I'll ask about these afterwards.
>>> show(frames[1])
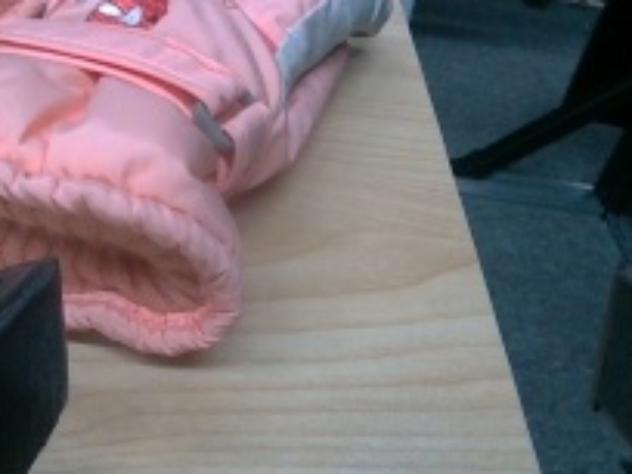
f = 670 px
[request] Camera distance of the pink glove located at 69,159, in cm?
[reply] 11.9
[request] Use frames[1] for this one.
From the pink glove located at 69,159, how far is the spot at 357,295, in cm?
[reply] 8.3
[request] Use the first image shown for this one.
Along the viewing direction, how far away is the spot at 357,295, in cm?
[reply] 17.5
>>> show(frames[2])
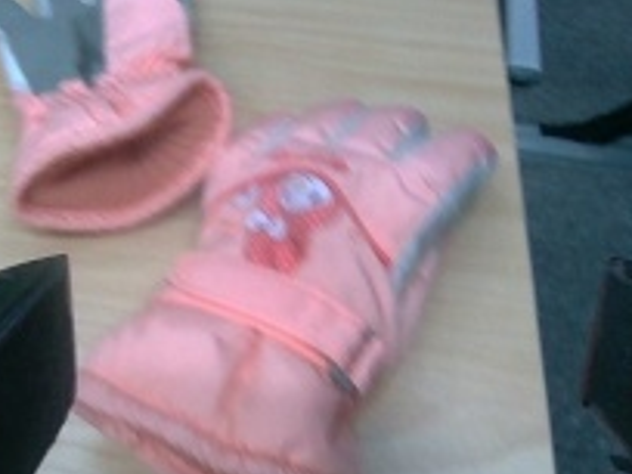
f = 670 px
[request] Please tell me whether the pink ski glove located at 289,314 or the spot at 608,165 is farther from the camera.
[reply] spot at 608,165
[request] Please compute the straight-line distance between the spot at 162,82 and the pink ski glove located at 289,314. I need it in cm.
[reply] 12.7
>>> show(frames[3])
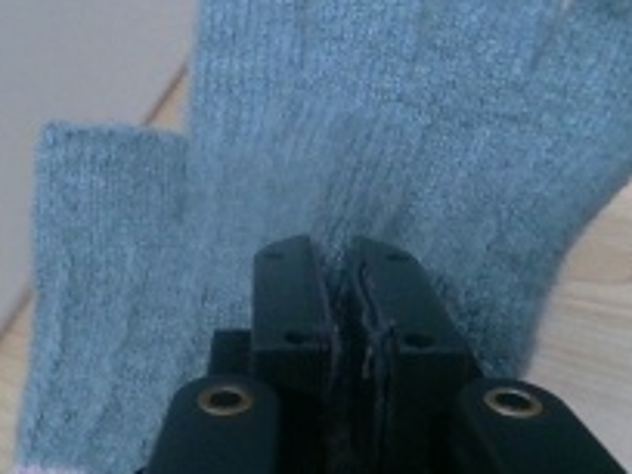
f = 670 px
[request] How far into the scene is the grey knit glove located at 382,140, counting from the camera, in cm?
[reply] 11.3
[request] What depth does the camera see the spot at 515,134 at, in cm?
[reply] 11.0
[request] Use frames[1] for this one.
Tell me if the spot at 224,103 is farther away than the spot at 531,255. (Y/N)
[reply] N.
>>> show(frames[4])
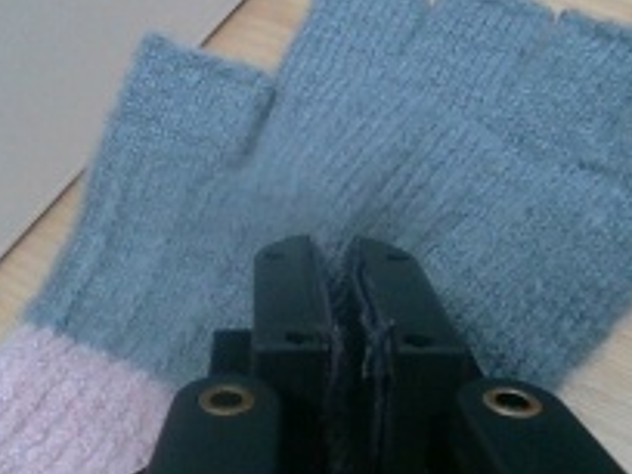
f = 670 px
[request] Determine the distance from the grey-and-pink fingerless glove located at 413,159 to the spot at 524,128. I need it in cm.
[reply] 1.8
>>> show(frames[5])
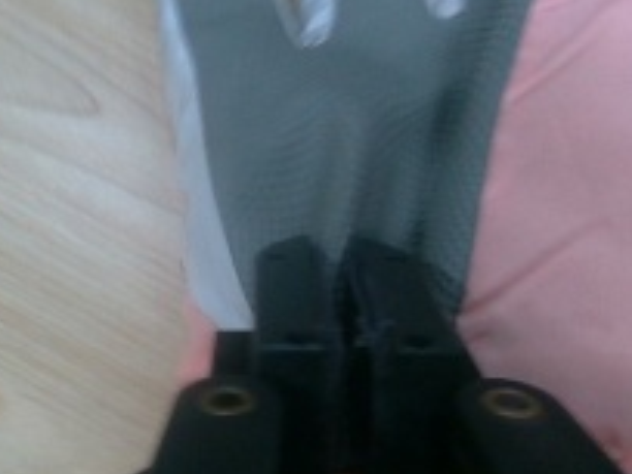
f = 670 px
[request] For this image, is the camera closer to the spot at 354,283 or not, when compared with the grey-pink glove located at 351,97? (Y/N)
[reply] Y.
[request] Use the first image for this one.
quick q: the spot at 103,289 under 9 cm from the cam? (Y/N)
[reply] N.
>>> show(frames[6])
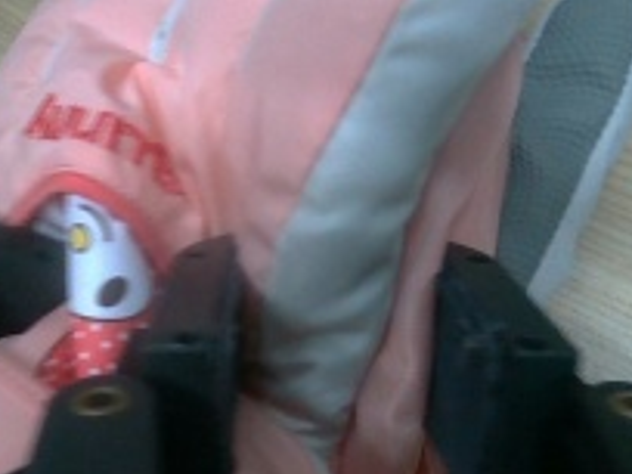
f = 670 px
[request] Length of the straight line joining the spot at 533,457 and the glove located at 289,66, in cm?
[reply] 5.3
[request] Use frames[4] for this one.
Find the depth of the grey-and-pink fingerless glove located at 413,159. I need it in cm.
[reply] 11.3
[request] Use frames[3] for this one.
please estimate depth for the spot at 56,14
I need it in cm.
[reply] 21.1
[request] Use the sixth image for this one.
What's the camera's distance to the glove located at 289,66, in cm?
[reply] 8.3
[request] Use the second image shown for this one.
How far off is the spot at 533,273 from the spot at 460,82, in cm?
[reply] 77.0
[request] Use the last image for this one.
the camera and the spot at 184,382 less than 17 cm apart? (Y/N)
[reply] Y.
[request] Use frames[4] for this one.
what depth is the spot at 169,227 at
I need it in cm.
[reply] 11.2
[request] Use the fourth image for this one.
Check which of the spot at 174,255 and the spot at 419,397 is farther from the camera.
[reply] spot at 174,255
